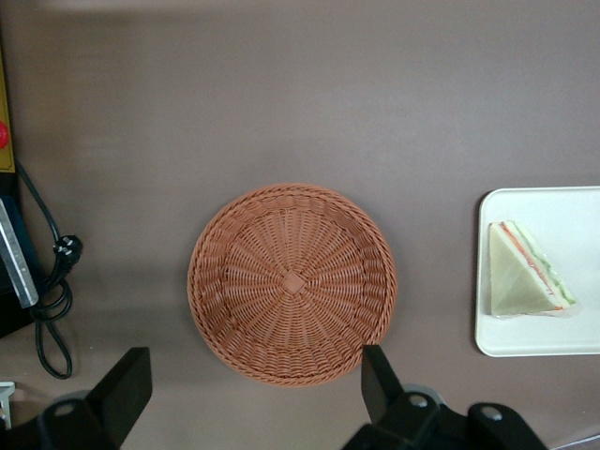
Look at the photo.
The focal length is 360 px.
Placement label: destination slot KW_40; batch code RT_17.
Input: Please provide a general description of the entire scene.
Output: The photo shows a grey-brown surface from above, with a round, empty wicker basket near the centre and a triangular sandwich on a white tray to the right. A coiled black cable lies on the left beside a partly visible device with a yellow section and a red button. Black gripper parts are visible along the bottom edge.
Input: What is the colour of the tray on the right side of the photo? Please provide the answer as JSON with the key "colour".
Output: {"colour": "white"}
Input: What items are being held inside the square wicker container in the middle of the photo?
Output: The wicker container is round rather than square, and it is empty.
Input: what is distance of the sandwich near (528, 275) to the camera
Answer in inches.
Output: I'd say 19.4 in.
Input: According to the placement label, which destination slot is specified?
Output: The specified destination slot is KW_40.
